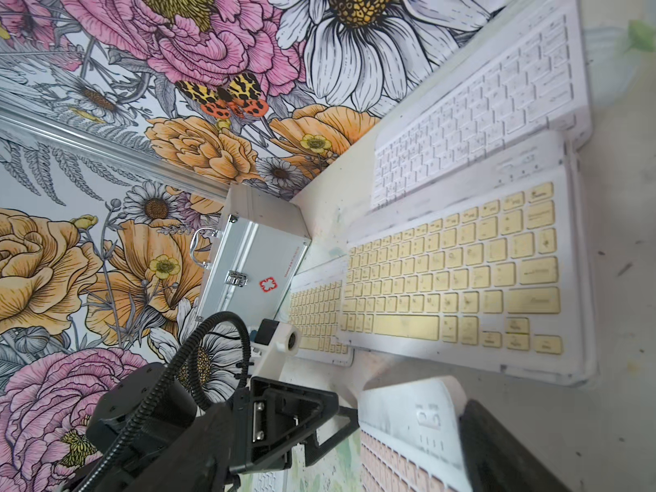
The distance between the camera and the point at (x=251, y=138) comes out to 59 centimeters.
The point at (x=219, y=438) and the point at (x=251, y=138) sit about 58 centimeters from each other.
The depth of the point at (x=17, y=97) is 60 centimeters.
As far as I can tell, the point at (x=188, y=299) is 74 centimeters from the camera.
From the viewpoint of this photo, the point at (x=84, y=267) is 65 centimeters away.
